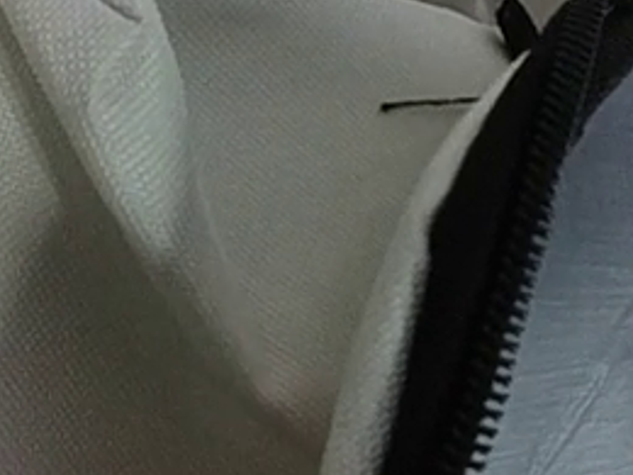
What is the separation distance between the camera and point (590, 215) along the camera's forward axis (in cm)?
10.5

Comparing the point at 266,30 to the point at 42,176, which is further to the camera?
the point at 266,30

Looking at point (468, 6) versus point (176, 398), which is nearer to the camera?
point (176, 398)

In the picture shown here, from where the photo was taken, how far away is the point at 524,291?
0.081 metres

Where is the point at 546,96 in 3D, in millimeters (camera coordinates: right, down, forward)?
(25, -15, 85)

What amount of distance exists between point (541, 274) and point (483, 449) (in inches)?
1.15

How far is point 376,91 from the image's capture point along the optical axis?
13.6 centimetres

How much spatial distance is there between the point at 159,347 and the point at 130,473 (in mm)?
19

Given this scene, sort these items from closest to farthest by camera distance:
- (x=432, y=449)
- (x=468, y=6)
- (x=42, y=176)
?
(x=432, y=449) < (x=42, y=176) < (x=468, y=6)

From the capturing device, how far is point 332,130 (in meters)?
0.130

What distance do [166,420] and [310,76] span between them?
0.056 meters

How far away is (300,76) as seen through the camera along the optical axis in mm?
125

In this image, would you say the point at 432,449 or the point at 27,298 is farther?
the point at 27,298

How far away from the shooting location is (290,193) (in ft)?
0.413

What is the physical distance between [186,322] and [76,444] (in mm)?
23

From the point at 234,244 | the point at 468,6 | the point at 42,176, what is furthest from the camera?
the point at 468,6

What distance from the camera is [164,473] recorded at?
116mm

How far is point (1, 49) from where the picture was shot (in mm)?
91

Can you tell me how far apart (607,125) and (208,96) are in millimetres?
56

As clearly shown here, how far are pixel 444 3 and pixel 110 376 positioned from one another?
92 mm

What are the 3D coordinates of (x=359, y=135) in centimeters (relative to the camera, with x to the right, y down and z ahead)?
(0.7, -1.7, 13.4)

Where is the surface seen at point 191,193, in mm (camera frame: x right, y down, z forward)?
(-17, -6, 112)

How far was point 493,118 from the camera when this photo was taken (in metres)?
0.086
